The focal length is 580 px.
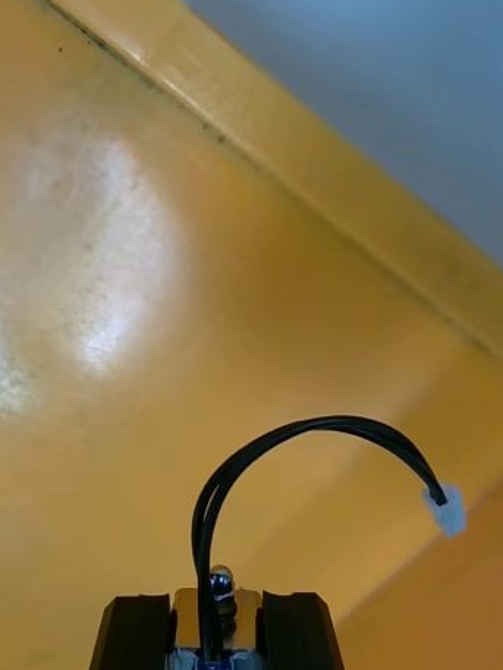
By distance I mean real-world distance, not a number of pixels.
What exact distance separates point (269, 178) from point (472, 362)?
10.5 centimetres

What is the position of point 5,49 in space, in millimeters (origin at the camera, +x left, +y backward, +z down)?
(81, -184, -94)

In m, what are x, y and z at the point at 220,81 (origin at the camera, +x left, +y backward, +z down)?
(0.007, -0.128, -0.056)

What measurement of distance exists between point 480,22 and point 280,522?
200mm

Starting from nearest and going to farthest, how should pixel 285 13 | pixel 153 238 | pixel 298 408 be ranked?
1. pixel 285 13
2. pixel 153 238
3. pixel 298 408

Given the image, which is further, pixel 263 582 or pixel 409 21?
pixel 263 582

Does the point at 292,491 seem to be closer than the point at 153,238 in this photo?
No

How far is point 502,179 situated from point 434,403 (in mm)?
86

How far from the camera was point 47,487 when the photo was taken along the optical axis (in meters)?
0.24

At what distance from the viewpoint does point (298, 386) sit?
227mm

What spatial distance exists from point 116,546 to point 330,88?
206 mm

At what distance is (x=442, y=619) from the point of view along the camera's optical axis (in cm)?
22.7

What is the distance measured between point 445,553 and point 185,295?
0.15 m

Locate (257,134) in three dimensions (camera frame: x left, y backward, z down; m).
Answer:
(-0.001, -0.132, -0.046)

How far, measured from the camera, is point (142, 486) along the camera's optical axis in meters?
0.24

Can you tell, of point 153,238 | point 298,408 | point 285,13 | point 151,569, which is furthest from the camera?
point 151,569

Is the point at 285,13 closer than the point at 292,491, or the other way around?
the point at 285,13

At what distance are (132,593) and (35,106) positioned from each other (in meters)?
0.21

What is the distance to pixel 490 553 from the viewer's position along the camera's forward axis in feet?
0.75

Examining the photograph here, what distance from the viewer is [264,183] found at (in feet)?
0.66

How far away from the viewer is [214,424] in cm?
23.3

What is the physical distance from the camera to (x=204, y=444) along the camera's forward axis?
23.6 centimetres

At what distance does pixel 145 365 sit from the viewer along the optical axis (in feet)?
0.73
